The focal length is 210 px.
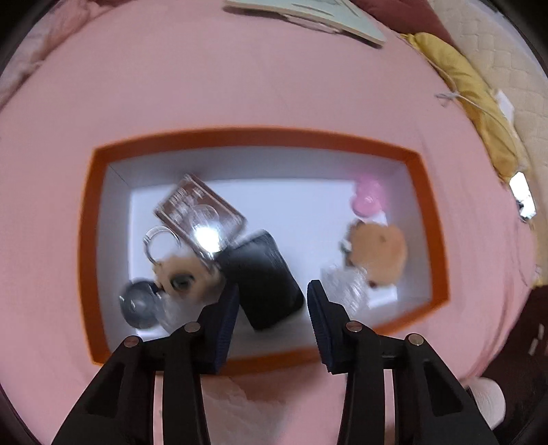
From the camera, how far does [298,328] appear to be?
0.14m

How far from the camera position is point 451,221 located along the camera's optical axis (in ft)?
0.69

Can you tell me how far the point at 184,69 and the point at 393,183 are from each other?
0.27 m

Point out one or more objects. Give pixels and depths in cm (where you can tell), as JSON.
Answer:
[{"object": "plush charm", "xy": [185, 274], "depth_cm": 11.7}, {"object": "black wallet", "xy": [263, 280], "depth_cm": 12.6}, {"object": "pink ball", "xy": [368, 198], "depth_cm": 17.5}, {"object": "orange box", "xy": [87, 239]}, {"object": "brown card pack", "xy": [198, 212], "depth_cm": 13.3}, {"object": "brown plush", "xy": [380, 249], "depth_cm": 14.9}]

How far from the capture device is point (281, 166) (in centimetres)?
15.0

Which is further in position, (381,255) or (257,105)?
(257,105)

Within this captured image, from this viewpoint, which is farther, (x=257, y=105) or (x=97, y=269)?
(x=257, y=105)

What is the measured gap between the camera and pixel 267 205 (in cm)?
16.5

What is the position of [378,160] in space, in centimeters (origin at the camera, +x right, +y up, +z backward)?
(8.4, 5.8, -14.7)

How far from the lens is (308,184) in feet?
0.58

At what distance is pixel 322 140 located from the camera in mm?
122

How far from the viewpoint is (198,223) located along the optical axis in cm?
13.2

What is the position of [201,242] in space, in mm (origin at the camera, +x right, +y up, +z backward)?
(-46, -7, -130)

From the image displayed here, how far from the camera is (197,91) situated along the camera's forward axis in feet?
0.59

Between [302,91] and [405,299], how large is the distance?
247mm

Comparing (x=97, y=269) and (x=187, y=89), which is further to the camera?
(x=187, y=89)

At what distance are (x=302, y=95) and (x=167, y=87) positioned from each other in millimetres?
157

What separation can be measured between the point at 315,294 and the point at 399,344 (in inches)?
1.93
